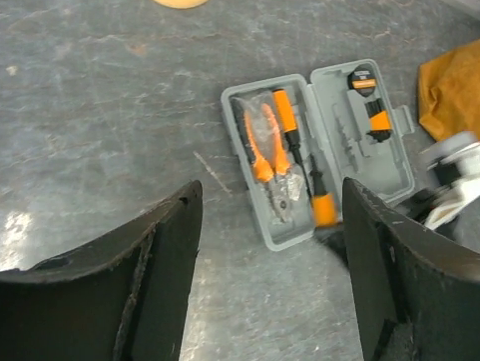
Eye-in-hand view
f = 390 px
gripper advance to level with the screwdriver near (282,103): 11 inches
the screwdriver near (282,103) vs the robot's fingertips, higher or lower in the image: higher
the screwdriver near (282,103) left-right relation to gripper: right
